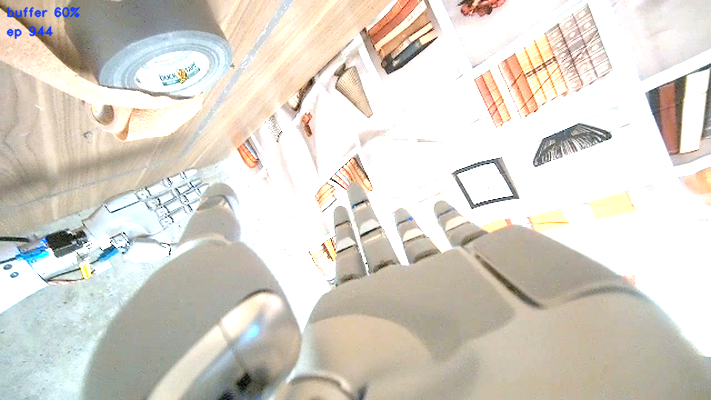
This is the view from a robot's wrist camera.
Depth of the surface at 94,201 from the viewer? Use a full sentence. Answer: The distance between the lens and the surface at 94,201 is 681 mm.
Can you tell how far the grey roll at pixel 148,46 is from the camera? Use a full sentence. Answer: The camera sees the grey roll at pixel 148,46 at a depth of 223 mm.
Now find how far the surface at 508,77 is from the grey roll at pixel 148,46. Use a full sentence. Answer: Measured point to point, the grey roll at pixel 148,46 and the surface at 508,77 are 539 mm apart.
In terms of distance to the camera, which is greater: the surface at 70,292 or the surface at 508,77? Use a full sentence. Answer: When the surface at 70,292 and the surface at 508,77 are compared by camera distance, the farther is the surface at 70,292.
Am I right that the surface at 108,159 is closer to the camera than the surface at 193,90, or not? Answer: no
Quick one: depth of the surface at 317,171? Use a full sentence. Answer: Looking through the camera, the surface at 317,171 is about 813 mm away.
